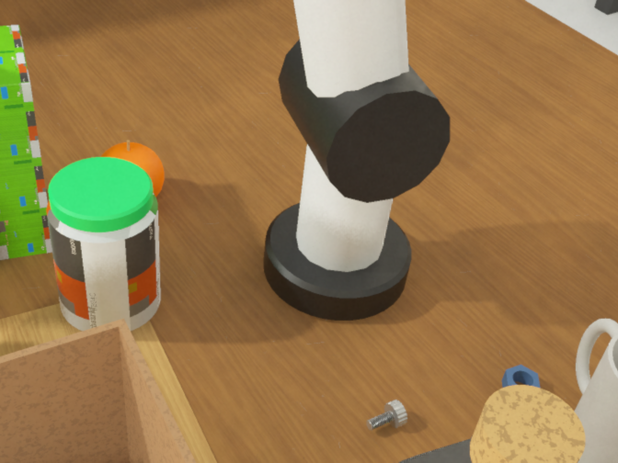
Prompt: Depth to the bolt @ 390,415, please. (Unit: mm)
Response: ~598 mm

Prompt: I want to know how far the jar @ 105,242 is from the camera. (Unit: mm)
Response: ~574 mm

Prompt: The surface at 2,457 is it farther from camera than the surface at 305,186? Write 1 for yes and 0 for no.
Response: 0

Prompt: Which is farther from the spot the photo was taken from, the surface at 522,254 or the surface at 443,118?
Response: The surface at 522,254

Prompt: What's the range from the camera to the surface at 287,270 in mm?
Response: ~670 mm

